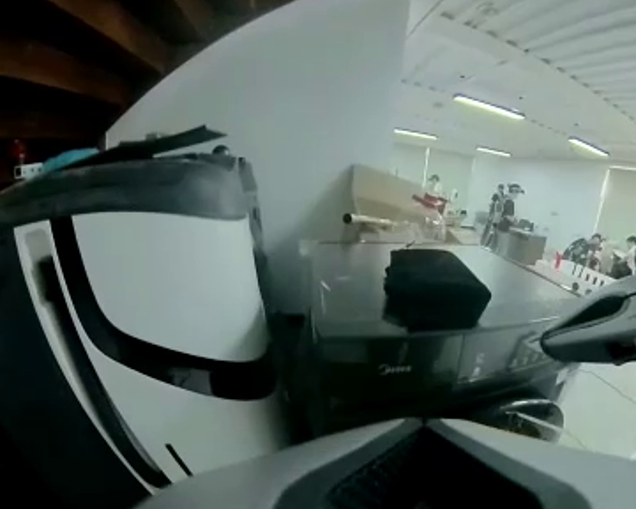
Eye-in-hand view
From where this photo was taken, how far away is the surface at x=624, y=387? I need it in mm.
about 940 mm
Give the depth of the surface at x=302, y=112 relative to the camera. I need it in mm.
about 1512 mm
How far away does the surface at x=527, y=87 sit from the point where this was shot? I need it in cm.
about 237.0 cm
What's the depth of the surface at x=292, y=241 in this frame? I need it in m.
about 1.725 m
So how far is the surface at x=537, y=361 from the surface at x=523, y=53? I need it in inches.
about 126.8 in
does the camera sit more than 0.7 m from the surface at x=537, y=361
no
